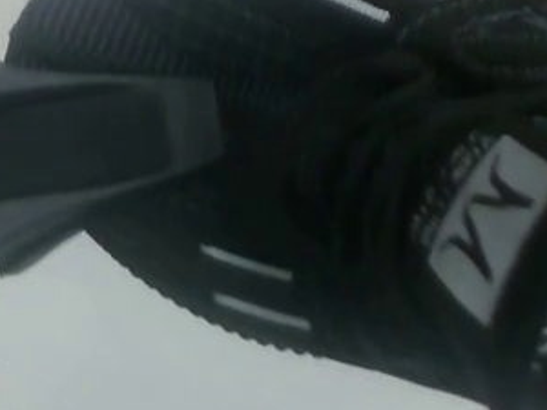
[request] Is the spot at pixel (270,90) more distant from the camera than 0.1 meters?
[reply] Yes
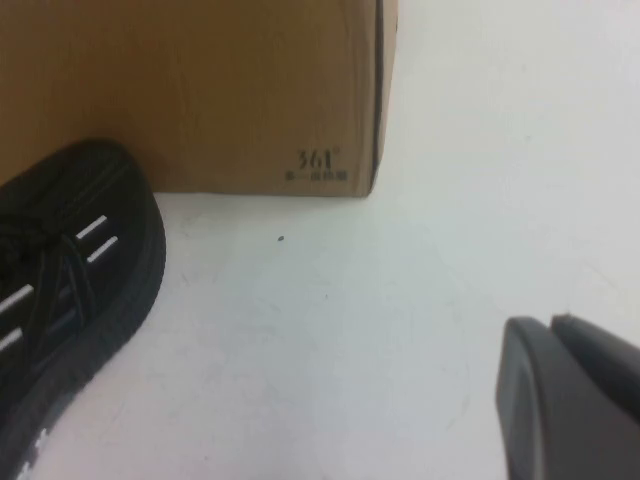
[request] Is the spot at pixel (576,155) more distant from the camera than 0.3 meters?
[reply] Yes
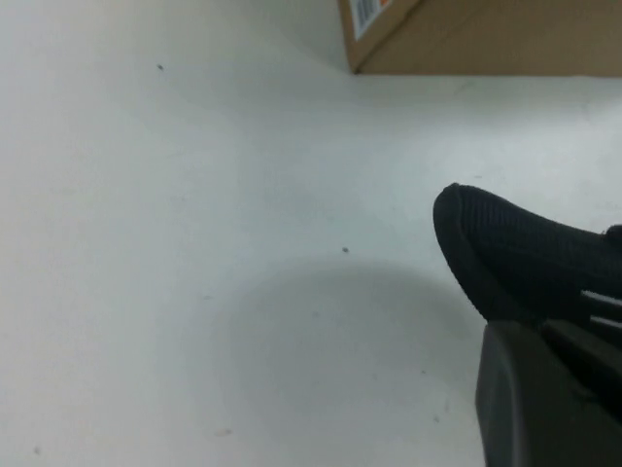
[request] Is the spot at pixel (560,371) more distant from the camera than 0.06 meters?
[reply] Yes
